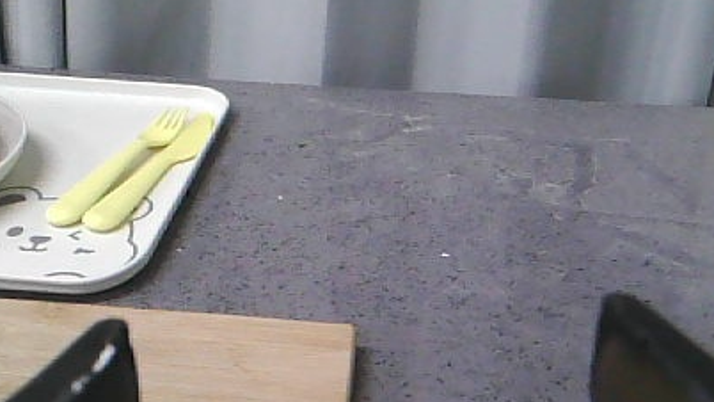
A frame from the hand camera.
Imagine arms parked at each side of the frame. Which arm, right or left, would need to stretch less to reach the cutting board located at (244, 397)? left
Say someone nudges the cutting board located at (244, 397) straight toward the middle of the picture. Would it slide right or left? right
